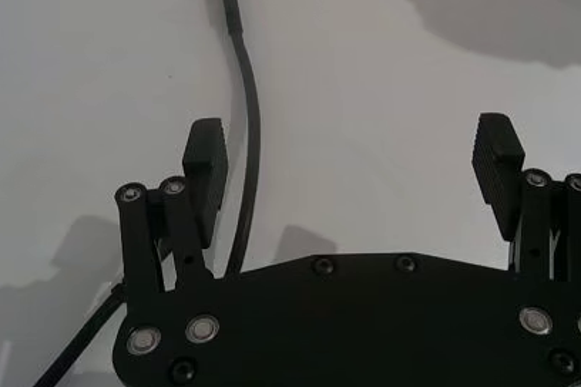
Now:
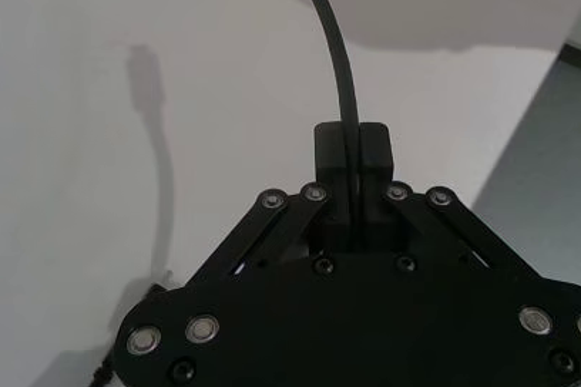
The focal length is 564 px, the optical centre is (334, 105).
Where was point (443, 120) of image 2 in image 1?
[536, 135]
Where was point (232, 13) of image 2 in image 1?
out of view
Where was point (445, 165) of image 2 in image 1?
hidden
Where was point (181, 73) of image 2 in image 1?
[263, 40]
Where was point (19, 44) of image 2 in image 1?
out of view
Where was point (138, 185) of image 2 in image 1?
hidden
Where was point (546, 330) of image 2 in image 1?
on the gripper
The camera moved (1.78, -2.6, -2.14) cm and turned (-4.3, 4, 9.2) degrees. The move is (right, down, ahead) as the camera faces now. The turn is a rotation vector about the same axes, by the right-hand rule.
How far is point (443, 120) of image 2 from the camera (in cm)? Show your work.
Same point in image 1: (536, 135)
Lens distortion: small
Without the rotation = (536, 135) rotated by (4.3, -4, -9.2) degrees = (492, 64)
Shift in y = 64 - 120 = -56 px
Pixels from centre = 64 - 105 = -41 px
Depth = (focal length × move down - pixels from centre × move ahead) / shift = (564 × (-2.6) - (-41) × (-2.14)) / (-56) = (-1466.4 - 87.74) / (-56) = -1554.14 / (-56) = 27.8 cm
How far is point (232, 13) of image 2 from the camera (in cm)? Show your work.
Same point in image 1: out of view, so can't triangulate
Depth ≈ 29.4 cm
